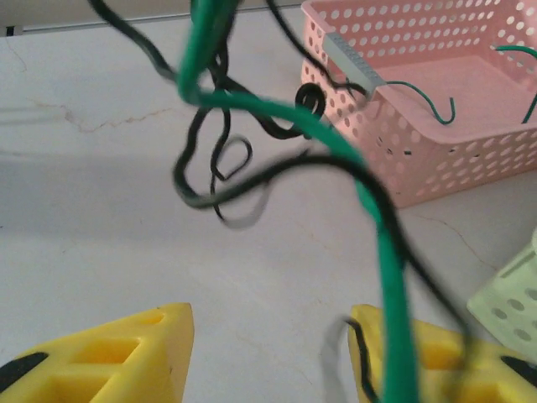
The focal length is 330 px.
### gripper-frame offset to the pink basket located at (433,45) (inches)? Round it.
The move that takes the tool tip to the pink basket, in its own frame, is 8 inches to the right, 2 inches up and 15 inches forward.

